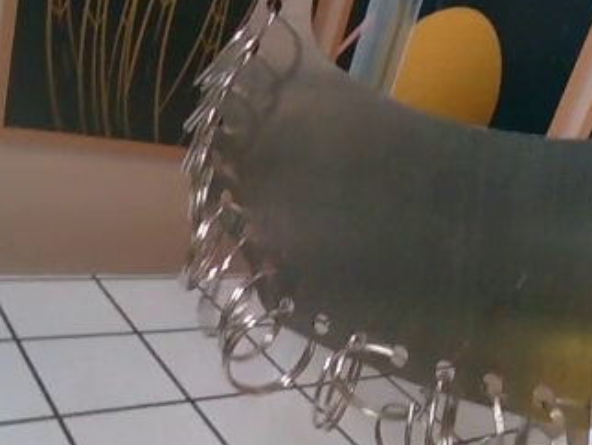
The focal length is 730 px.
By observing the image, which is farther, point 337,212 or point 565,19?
point 565,19

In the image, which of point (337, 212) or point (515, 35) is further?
point (515, 35)

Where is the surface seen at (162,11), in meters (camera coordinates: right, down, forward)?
(-0.128, -0.199, 0.714)

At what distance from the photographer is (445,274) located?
137mm

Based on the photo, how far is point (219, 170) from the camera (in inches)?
6.41

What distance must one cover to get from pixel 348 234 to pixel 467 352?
3.3cm

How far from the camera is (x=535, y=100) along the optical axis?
71.2 cm

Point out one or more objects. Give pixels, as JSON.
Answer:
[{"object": "keyring", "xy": [444, 425]}]

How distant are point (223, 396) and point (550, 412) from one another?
438 mm

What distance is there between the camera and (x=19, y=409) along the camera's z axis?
462 millimetres

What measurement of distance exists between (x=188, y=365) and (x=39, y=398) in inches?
5.11

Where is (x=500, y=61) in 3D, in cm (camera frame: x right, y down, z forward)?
(20.4, -15.9, 74.9)

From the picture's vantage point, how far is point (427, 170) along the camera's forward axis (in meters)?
0.138

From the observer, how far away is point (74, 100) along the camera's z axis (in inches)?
27.34

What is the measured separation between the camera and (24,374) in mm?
502

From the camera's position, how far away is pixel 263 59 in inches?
6.16

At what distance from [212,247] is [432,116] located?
0.057 meters

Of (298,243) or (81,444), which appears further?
(81,444)
